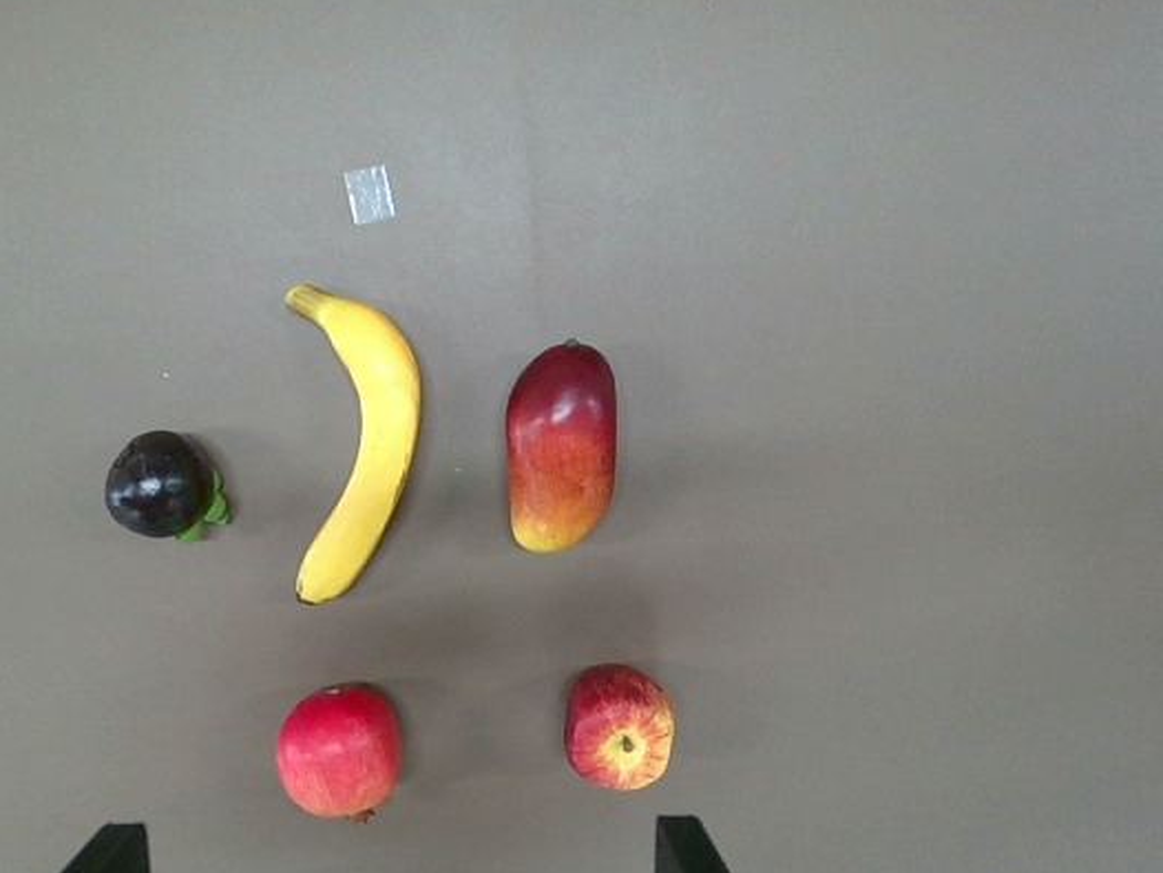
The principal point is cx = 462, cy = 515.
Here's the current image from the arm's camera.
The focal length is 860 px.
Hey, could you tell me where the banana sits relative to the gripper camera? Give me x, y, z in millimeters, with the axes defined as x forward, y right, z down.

(484, -47, -87)

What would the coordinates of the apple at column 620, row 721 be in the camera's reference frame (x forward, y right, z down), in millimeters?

(500, 92, 120)

